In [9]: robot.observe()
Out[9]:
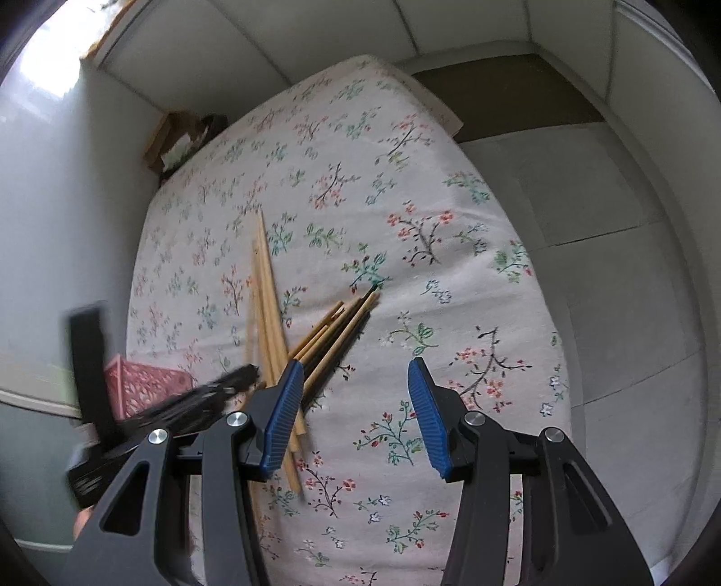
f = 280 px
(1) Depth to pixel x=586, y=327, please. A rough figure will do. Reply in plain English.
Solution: From where the picture was taken, pixel x=586, y=327 is about 360 millimetres away.
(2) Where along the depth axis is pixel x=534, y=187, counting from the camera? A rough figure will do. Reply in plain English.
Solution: Looking through the camera, pixel x=534, y=187 is about 452 millimetres away.
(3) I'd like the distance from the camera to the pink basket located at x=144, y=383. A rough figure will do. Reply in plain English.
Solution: The distance between the lens and the pink basket located at x=144, y=383 is 219 millimetres.
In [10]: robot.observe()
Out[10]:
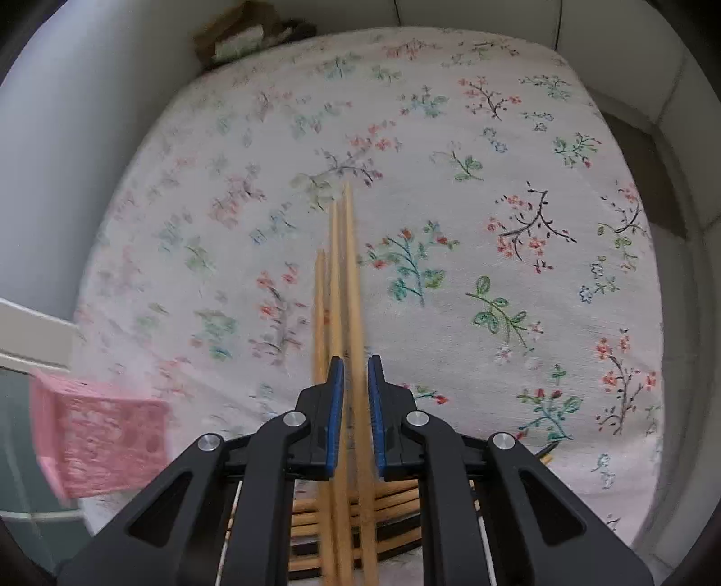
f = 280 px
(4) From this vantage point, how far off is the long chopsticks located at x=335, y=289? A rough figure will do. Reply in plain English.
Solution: In camera coordinates, the long chopsticks located at x=335, y=289 have a depth of 137 millimetres.
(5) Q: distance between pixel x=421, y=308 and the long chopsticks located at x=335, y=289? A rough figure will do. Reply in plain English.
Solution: Measured in 3D, the distance from pixel x=421, y=308 to the long chopsticks located at x=335, y=289 is 42 millimetres.
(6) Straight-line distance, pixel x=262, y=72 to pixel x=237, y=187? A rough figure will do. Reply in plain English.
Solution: The straight-line distance between pixel x=262, y=72 and pixel x=237, y=187 is 182 millimetres.
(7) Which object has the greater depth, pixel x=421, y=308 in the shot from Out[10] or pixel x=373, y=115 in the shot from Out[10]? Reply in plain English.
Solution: Between pixel x=373, y=115 in the shot from Out[10] and pixel x=421, y=308 in the shot from Out[10], the one that lies farther from the camera is pixel x=373, y=115 in the shot from Out[10].
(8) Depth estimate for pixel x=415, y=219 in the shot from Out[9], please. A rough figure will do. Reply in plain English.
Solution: Relative to the camera, pixel x=415, y=219 in the shot from Out[9] sits at a depth of 208 millimetres.
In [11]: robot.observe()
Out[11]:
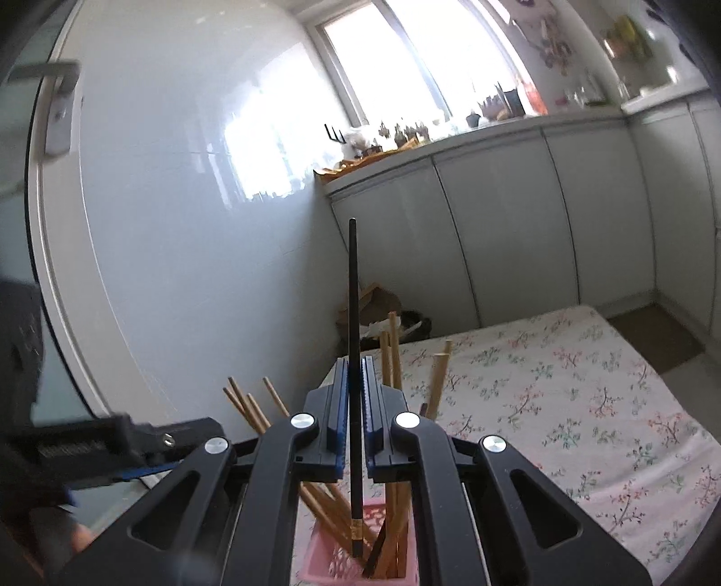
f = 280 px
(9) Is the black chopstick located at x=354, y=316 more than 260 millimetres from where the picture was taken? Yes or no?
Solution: No.
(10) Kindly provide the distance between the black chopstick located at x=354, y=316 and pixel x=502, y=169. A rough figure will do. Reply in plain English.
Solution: Straight-line distance, the black chopstick located at x=354, y=316 to pixel x=502, y=169: 856 millimetres.
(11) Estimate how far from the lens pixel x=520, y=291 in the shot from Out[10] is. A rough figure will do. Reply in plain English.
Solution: From the lens, pixel x=520, y=291 in the shot from Out[10] is about 114 millimetres away.
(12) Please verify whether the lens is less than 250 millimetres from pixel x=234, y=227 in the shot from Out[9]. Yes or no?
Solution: No.
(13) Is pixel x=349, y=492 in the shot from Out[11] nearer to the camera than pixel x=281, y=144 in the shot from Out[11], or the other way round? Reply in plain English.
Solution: Between pixel x=349, y=492 in the shot from Out[11] and pixel x=281, y=144 in the shot from Out[11], the nearer to the camera turns out to be pixel x=349, y=492 in the shot from Out[11].
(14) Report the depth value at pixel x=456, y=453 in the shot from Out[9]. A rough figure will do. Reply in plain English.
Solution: The depth of pixel x=456, y=453 in the shot from Out[9] is 65 millimetres.
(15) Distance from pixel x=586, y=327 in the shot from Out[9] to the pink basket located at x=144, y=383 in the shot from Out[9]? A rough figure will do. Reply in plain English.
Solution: The direct distance between the pink basket located at x=144, y=383 in the shot from Out[9] and pixel x=586, y=327 in the shot from Out[9] works out to 643 millimetres.
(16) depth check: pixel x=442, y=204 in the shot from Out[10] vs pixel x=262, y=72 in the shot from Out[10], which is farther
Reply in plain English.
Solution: When pixel x=442, y=204 in the shot from Out[10] and pixel x=262, y=72 in the shot from Out[10] are compared by camera distance, the farther is pixel x=262, y=72 in the shot from Out[10].
